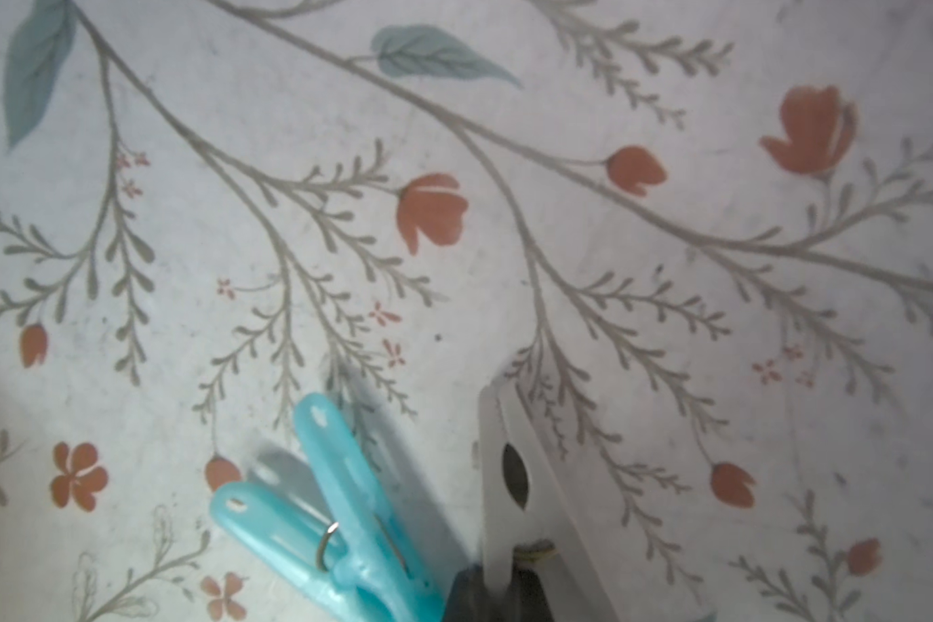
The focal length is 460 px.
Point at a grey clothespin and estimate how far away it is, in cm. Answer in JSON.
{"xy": [515, 485], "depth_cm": 9.6}
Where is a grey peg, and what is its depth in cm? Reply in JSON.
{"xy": [554, 526], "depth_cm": 9.6}
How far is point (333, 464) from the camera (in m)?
0.091
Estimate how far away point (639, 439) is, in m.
0.094
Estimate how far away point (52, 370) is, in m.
0.110
